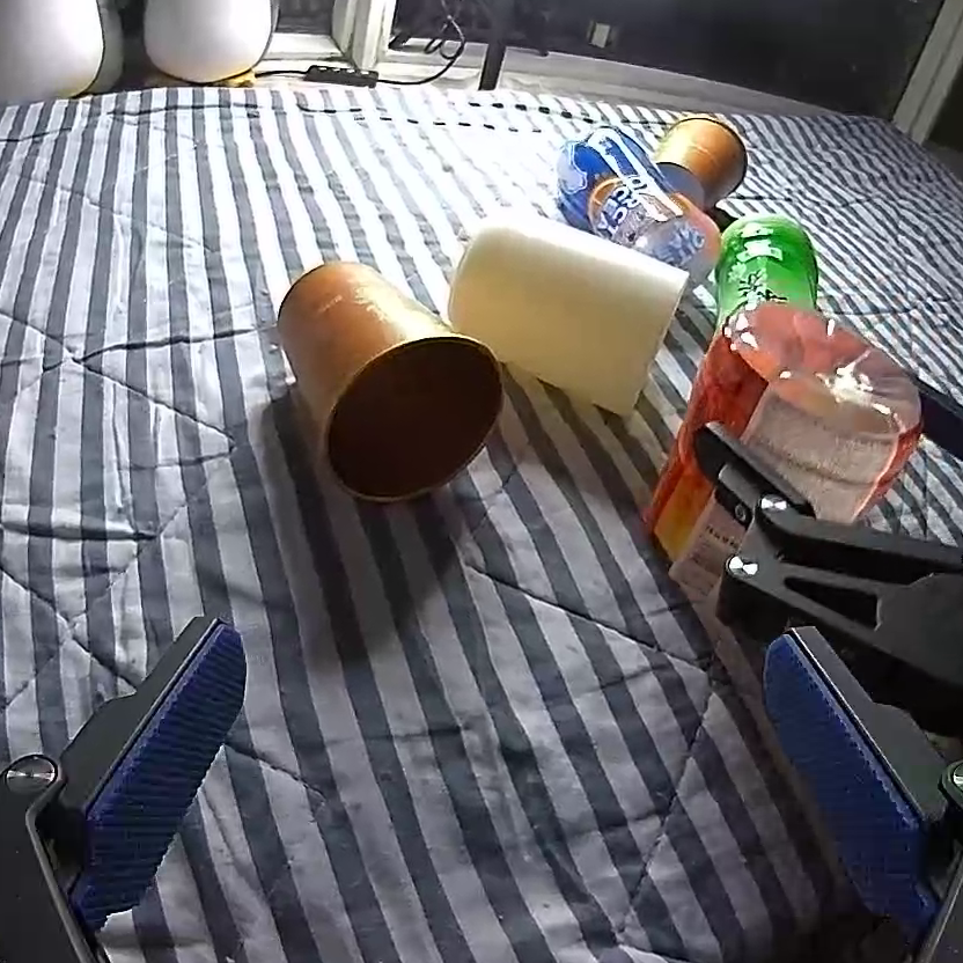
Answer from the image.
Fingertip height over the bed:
10.5cm.
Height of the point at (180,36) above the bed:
4.1cm.
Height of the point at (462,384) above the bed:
3.5cm.
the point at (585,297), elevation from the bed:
5.6cm.
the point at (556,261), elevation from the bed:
6.1cm.
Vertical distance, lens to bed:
21.9cm.
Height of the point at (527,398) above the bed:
0.0cm.
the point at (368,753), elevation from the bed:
0.0cm.
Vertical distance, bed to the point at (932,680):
10.2cm.
